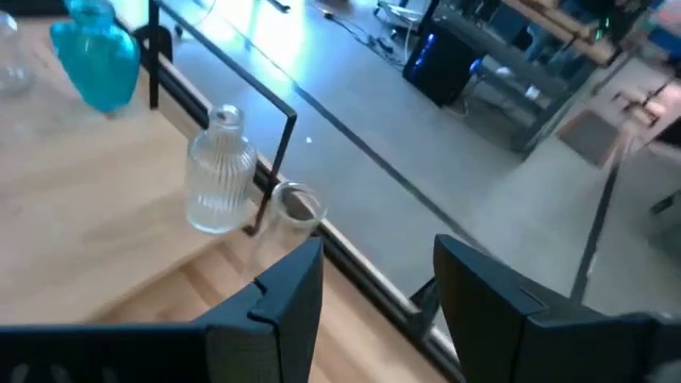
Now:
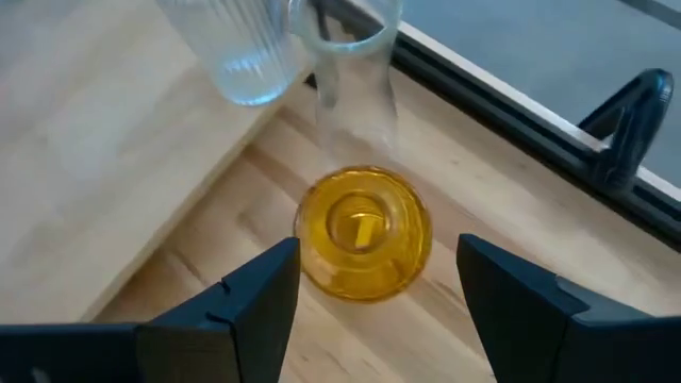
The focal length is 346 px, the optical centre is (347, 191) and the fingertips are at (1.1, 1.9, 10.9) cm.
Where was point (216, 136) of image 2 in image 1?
[173, 248]
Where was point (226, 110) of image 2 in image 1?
[183, 230]
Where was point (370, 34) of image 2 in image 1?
[305, 220]
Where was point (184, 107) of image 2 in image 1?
[152, 220]
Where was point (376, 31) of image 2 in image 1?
[308, 219]
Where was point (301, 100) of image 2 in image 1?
[237, 242]
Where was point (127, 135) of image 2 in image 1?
[96, 228]
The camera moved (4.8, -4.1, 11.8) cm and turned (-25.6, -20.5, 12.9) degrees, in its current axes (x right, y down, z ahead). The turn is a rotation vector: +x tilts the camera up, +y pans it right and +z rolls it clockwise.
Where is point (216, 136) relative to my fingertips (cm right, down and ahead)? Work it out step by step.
Same point in image 1: (173, 248)
Lens distortion: small
Without the rotation = (173, 248) rotated by (25.6, 20.5, -12.9) degrees = (308, 113)
Disparity in x = 308 − 216 = 92 px
Pixels from centre = 308 − 347 = -39 px
Depth = (focal length × move right − pixels from centre × move ahead) ÷ disparity = (346 × 4.8 − (-39) × 11.8) ÷ 92 = (1660.8 − (-460.2)) ÷ 92 = 2121 ÷ 92 = 23.1 cm
Right of the camera = (x − centre x) × depth ÷ focal length = (216 − 347) × 23.1 ÷ 346 = -8.7 cm
Down from the camera = (y − centre y) × depth ÷ focal length = (136 − 191) × 23.1 ÷ 346 = -3.7 cm
From the fingertips = (right, down, depth) − fingertips = (-8.7, -3.7, 23.1) − (1.1, 1.9, 10.9) = (-9.8, -5.6, 12.2) cm
Is that point where the fingertips would close? no
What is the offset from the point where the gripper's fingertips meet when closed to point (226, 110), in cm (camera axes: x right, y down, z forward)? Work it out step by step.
Same point in image 1: (183, 230)
Lens distortion: small
Without the rotation = (183, 230) rotated by (25.6, 20.5, -12.9) degrees = (310, 95)
Disparity in x = 310 − 226 = 84 px
Pixels from centre = 310 − 347 = -37 px
Depth = (focal length × move right − pixels from centre × move ahead) ÷ disparity = (346 × 4.8 − (-37) × 11.8) ÷ 84 = (1660.8 − (-436.6)) ÷ 84 = 2097.4 ÷ 84 = 25.0 cm
Right of the camera ≈ -8.8 cm
Down from the camera ≈ -6.0 cm
From the fingertips = (right, down, depth) − fingertips = (-8.8, -6.0, 25.0) − (1.1, 1.9, 10.9) = (-9.9, -7.9, 14.1) cm
Is that point where the fingertips would close? no
